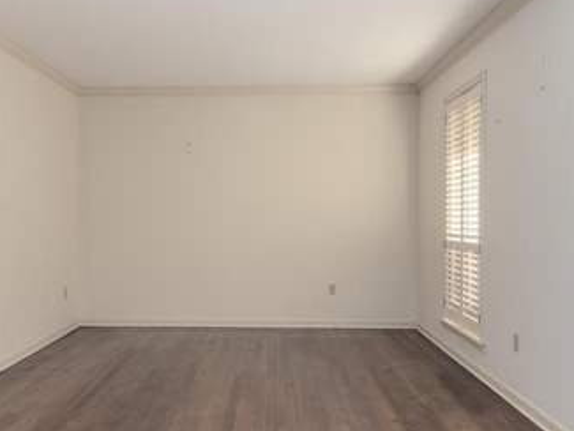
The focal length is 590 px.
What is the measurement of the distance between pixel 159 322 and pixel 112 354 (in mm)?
1334

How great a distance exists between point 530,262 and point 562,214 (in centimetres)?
48

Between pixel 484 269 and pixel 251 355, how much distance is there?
2.08 meters

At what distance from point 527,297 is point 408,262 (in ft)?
9.43

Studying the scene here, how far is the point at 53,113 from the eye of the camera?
582 cm

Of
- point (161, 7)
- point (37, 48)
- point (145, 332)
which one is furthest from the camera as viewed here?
point (145, 332)

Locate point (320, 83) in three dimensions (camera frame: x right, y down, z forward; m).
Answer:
(0.34, -1.39, 6.36)

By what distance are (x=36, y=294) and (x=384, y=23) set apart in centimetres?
380

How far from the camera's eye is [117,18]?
4244mm

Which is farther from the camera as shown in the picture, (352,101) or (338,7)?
(352,101)

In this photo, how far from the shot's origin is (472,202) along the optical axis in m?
4.80

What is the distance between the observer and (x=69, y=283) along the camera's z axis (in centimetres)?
618

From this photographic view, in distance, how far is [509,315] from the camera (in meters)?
3.96

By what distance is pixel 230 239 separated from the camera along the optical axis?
655 centimetres

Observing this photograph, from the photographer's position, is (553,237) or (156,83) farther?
(156,83)

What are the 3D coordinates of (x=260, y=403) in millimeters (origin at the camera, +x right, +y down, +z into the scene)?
(-176, 1228, 3765)

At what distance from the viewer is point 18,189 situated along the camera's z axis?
195 inches

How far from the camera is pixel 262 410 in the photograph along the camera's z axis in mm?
3621

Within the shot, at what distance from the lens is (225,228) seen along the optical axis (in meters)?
6.55

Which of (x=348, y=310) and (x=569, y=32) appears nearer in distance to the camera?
(x=569, y=32)

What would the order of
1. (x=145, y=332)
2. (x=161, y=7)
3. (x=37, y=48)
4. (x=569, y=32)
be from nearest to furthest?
(x=569, y=32) < (x=161, y=7) < (x=37, y=48) < (x=145, y=332)

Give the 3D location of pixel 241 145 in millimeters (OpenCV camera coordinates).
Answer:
(-522, -768, 6573)

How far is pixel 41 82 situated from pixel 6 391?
2.96 metres
